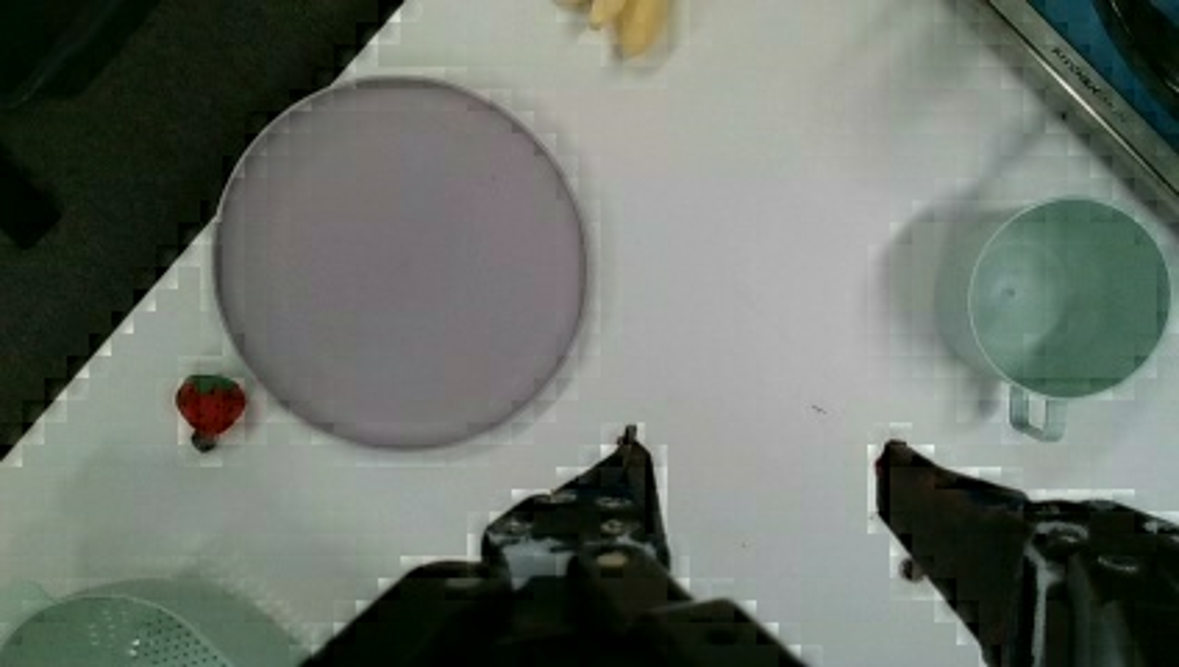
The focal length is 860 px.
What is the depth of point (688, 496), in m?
0.526
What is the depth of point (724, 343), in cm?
53.2
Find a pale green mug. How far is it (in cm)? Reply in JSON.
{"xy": [1066, 295], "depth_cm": 52.7}
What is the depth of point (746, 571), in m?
0.526
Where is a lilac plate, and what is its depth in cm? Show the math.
Position in the image: (401, 259)
Opposite edges: (215, 264), (585, 264)
Apparent size = 585 - 215 = 370 px
True size: about 21.9 cm
Depth = focal length * true size / apparent size = 860 * 21.9 / 370 = 50.9 cm
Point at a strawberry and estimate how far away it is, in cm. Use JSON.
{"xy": [209, 407], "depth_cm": 51.9}
